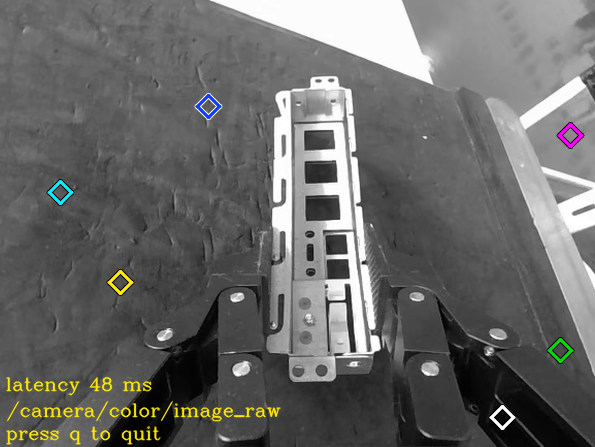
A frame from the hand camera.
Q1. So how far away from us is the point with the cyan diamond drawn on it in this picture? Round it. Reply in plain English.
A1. The estimated depth of the point with the cyan diamond drawn on it from the camera is 0.14 m.

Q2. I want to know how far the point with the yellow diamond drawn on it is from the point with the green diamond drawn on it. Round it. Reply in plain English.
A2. The point with the yellow diamond drawn on it and the point with the green diamond drawn on it sit about 0.23 m from each other.

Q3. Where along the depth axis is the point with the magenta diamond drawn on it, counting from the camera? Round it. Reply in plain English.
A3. In camera coordinates, the point with the magenta diamond drawn on it has a depth of 1.98 m.

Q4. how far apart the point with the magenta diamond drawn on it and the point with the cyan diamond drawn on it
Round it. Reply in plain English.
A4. A straight line from the point with the magenta diamond drawn on it to the point with the cyan diamond drawn on it would be 2.27 m long.

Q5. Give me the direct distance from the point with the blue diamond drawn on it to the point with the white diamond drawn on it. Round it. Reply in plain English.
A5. The distance of the point with the blue diamond drawn on it from the point with the white diamond drawn on it is about 0.16 m.

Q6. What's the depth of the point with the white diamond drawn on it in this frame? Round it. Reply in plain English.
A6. The z-distance from the camera to the point with the white diamond drawn on it is 0.10 m.

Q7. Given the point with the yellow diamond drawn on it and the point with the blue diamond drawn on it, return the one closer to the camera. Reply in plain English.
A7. Checking the point with the yellow diamond drawn on it against the point with the blue diamond drawn on it, the one with less depth is the point with the yellow diamond drawn on it.

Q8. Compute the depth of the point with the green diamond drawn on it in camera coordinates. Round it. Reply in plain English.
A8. The point with the green diamond drawn on it sits 0.25 m from the camera.

